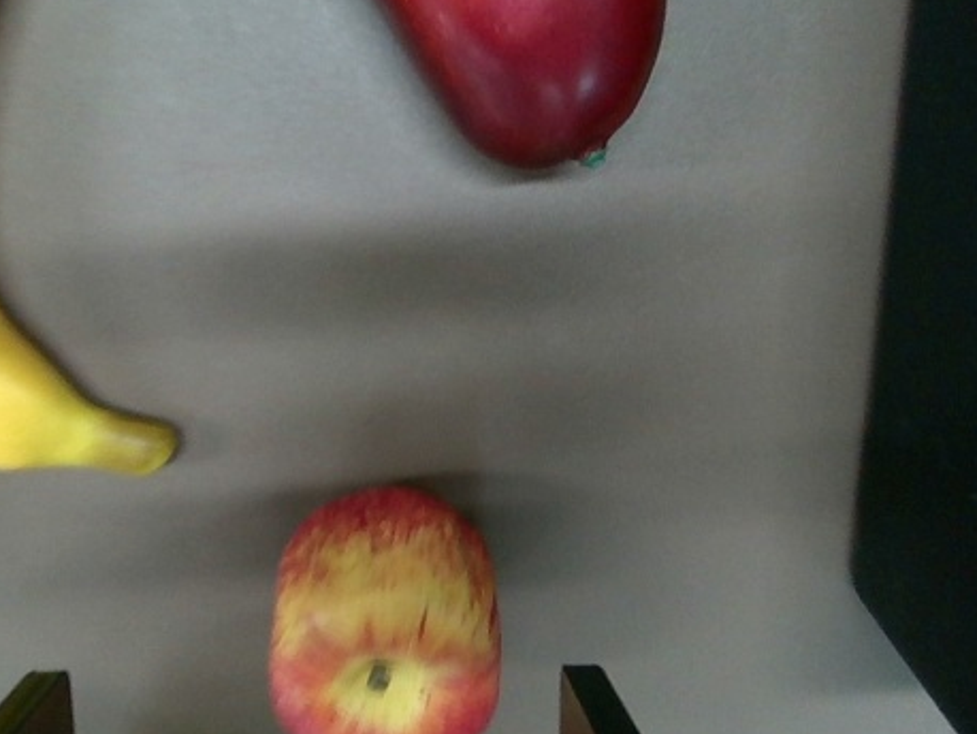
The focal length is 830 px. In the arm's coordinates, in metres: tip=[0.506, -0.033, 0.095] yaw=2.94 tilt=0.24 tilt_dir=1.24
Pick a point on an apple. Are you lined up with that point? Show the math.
Apple: pixel (382, 662)
Where the gripper would land: (344, 508)
Error right in the picture: about 0.011 m
Error up in the picture: about -0.026 m
Picture right, in the arm's axes = (cos(yaw), sin(yaw)) = (cos(2.94), sin(2.94)) = (-0.980, 0.200)
Picture up, in the arm's axes = (-sin(yaw), cos(yaw)) = (-0.200, -0.980)
Move = error right * picture right + error up * picture up = 0.011 * (-0.980, 0.200) + (-0.026) * (-0.200, -0.980) = (-0.006, 0.028) m
Goal = tip + move = (0.506, -0.033) + (-0.006, 0.028) = (0.500, -0.005) m
Distance to move = sqrt((-0.006)^2 + 0.028^2) = 0.029 m
Lined up (within 0.02 m)? 0.029 >= 0.02, so no
